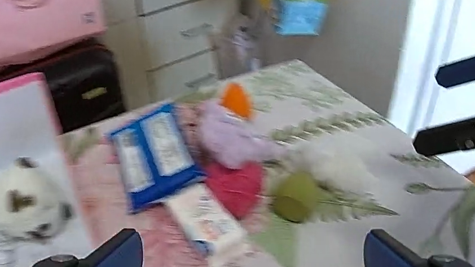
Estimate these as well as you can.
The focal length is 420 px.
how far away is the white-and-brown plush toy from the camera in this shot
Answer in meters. 0.325
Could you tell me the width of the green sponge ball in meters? 0.041
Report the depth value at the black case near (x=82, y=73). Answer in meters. 0.889
